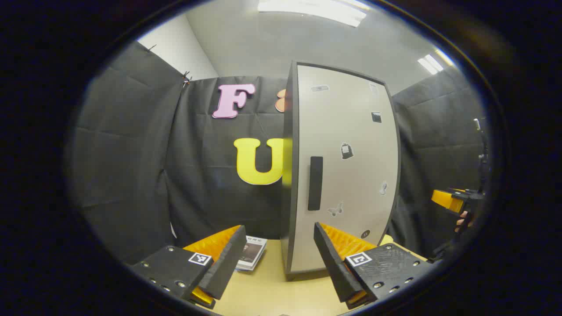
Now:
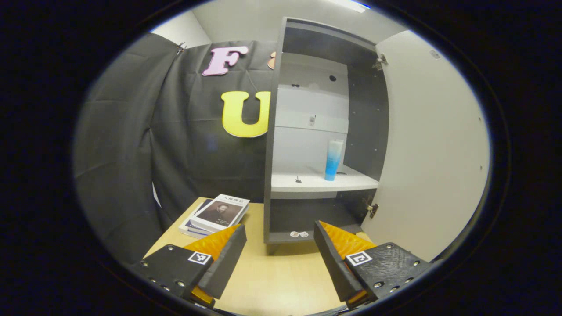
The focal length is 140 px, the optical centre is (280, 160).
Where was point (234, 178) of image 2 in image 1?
[251, 220]
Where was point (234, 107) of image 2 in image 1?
[247, 155]
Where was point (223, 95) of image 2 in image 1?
[235, 142]
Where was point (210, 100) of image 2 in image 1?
[223, 146]
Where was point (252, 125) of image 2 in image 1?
[266, 173]
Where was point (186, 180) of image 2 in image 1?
[204, 220]
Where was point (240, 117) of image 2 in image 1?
[254, 165]
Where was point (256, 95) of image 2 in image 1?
[267, 142]
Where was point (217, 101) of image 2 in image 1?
[230, 148]
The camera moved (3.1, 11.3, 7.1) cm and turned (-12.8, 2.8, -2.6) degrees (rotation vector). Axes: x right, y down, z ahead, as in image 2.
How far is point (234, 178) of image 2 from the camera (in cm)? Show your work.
Match in image 1: (251, 220)
Lens distortion: too large to triangulate
Estimated depth: about 78.0 cm
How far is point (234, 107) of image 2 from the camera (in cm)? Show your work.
Match in image 1: (247, 155)
Lens distortion: too large to triangulate
Estimated depth: about 71.0 cm
